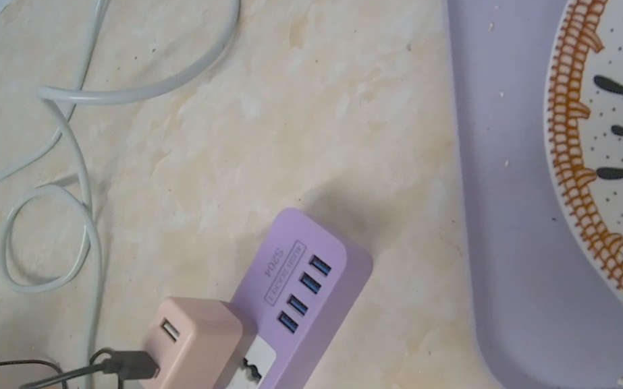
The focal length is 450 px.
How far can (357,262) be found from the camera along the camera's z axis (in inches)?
8.82

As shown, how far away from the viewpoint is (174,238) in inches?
12.69

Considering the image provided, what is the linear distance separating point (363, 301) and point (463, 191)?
7.2 cm

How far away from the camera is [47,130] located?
0.46 meters

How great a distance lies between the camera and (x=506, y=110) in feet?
0.70

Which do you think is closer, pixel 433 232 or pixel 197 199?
pixel 433 232

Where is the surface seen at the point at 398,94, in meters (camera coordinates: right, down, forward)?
(0.047, -0.048, 0.251)

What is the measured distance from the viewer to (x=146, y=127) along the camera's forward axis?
370 millimetres

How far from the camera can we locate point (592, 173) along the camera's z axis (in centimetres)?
16.1

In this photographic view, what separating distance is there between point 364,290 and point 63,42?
1.330 feet

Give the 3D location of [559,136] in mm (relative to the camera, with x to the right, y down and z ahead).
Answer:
(90, -19, 166)

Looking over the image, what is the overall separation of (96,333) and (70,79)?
0.23 meters

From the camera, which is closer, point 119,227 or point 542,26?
point 542,26

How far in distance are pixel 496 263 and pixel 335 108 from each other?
0.12 metres

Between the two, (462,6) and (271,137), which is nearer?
(462,6)

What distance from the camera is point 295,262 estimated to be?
231 millimetres

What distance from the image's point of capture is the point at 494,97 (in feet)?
0.72
